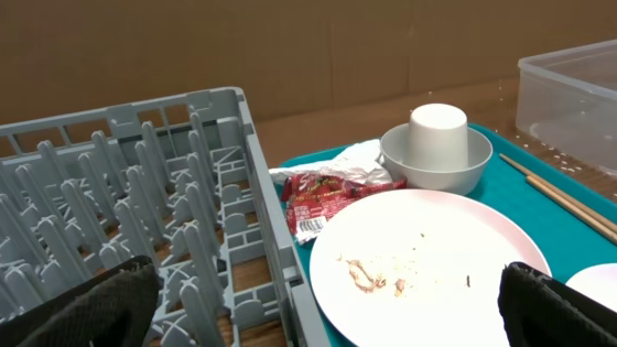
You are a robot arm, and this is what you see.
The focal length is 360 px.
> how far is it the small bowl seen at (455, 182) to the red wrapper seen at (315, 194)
Roughly 13.9 cm.
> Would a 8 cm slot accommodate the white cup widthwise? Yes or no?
Yes.
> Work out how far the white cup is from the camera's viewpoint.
Roughly 36.2 cm.
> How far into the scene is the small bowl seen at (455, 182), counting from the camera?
Roughly 35.4 cm.
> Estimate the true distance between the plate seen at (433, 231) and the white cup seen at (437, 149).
Roughly 8.4 cm.
